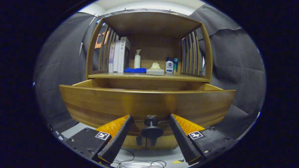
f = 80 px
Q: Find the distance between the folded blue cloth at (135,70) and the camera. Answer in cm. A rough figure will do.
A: It's roughly 46 cm from the lens.
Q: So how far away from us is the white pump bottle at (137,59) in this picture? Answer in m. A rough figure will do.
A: Maybe 0.54 m.
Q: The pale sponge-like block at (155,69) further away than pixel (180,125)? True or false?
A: True.
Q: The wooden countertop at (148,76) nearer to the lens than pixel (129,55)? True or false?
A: True.
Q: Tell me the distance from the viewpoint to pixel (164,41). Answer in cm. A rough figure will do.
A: 55 cm from the camera.
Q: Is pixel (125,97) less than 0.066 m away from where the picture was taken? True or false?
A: False.
